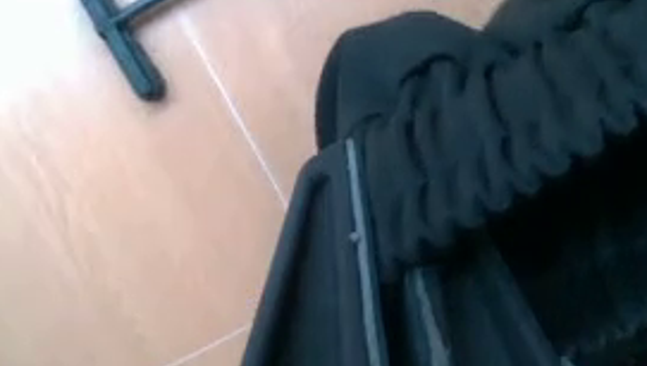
Query: How far away from the viewer does the surface at (x=137, y=49) sit?
Result: 43.3 in
Query: Determine the distance from the surface at (x=247, y=39) to the surface at (x=103, y=283).
Result: 16.5 in
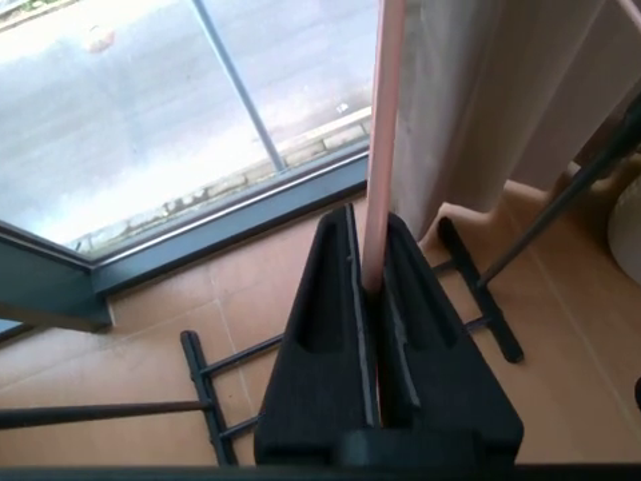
Query: How far away from the viewer does the surface at (x=19, y=231) sit?
Result: 39.2 in
Query: Determine the distance from the surface at (x=347, y=161) to the surface at (x=577, y=433).
Result: 34.6 in
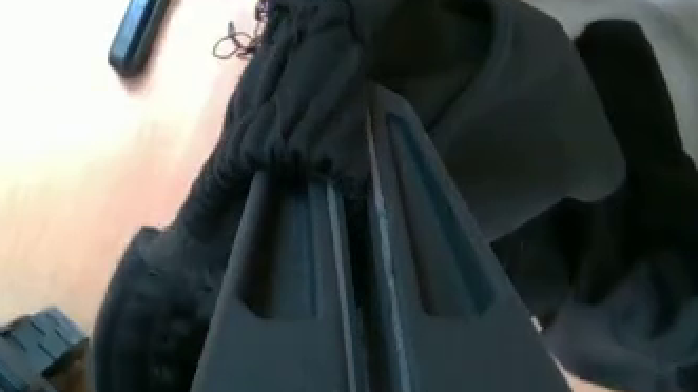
Query: How far away from the viewer does the surface at (x=7, y=317) sit?
Result: 31.6 in
Query: Determine the distance from the surface at (x=83, y=13) to the surface at (x=66, y=268).
Result: 13.0 in
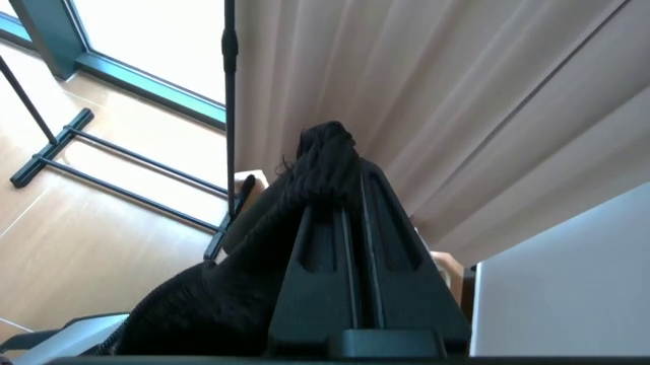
Query: How far away from the viewer does the surface at (x=588, y=260) sit?
Result: 34.6 in
Query: Determine the distance from the surface at (x=45, y=172) to the surface at (x=136, y=137).
Result: 13.6 in
